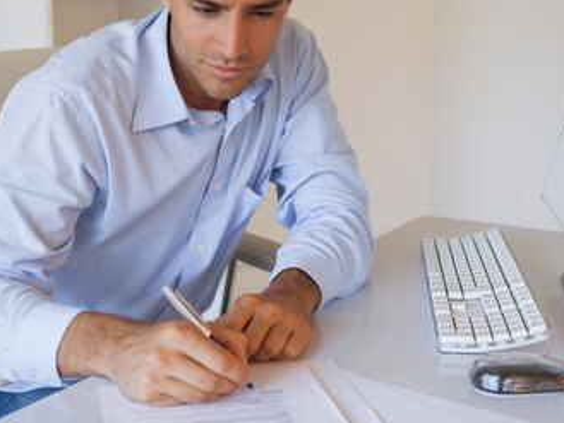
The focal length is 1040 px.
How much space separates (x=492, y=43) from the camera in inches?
137

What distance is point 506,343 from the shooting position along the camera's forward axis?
1.16 m

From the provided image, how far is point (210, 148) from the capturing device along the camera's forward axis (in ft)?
4.88

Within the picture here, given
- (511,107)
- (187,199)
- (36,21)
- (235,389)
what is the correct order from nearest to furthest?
(235,389) → (187,199) → (36,21) → (511,107)

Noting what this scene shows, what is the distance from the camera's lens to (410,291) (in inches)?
54.6

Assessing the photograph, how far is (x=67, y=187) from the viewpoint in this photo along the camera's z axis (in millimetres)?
1303

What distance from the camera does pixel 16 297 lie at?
1174 mm

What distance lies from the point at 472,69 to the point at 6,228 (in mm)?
2588

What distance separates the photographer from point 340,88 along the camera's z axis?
136 inches

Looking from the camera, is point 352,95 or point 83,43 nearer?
point 83,43

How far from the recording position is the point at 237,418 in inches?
37.9

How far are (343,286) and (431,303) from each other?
12 centimetres

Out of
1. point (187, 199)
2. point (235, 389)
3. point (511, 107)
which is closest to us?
point (235, 389)

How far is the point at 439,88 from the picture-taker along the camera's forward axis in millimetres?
3701

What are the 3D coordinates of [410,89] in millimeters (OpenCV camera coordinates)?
(455, -431, 3666)

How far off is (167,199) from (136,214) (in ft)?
0.20

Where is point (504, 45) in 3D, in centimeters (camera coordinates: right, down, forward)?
(74, -55, 345)

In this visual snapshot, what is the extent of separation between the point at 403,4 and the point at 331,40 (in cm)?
36

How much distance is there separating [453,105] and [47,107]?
2.54 m

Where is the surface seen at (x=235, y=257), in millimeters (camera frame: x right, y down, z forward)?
(-73, 73, 1651)

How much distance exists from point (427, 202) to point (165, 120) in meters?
2.48

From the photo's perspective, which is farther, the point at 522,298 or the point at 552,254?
the point at 552,254
